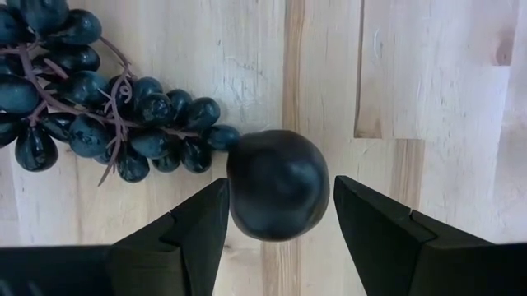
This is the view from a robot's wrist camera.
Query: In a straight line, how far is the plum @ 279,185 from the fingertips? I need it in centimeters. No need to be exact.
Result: 1 cm.
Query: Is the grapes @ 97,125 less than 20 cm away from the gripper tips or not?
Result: Yes.
